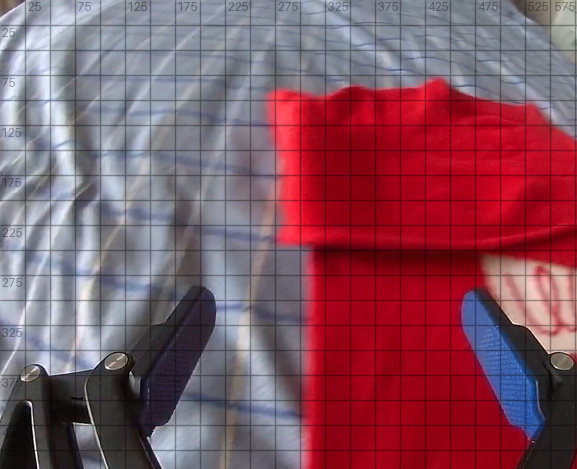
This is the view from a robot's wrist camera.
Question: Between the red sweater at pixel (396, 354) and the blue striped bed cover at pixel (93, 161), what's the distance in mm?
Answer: Around 246 millimeters.

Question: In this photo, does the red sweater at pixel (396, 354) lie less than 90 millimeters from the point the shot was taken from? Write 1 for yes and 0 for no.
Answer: 0

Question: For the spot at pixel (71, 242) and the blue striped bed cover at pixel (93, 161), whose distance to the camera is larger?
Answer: The blue striped bed cover at pixel (93, 161).

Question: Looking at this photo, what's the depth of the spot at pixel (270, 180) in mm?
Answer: Around 233 millimeters.

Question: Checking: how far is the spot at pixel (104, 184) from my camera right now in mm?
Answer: Around 218 millimeters.

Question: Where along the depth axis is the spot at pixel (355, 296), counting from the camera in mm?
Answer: Around 180 millimeters.

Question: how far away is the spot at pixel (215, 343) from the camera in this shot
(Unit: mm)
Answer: Around 165 millimeters.

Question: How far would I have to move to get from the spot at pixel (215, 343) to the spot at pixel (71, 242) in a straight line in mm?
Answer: Around 116 millimeters.

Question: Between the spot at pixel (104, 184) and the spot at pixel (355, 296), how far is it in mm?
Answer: Around 186 millimeters.

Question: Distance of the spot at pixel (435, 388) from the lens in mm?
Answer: Around 150 millimeters.

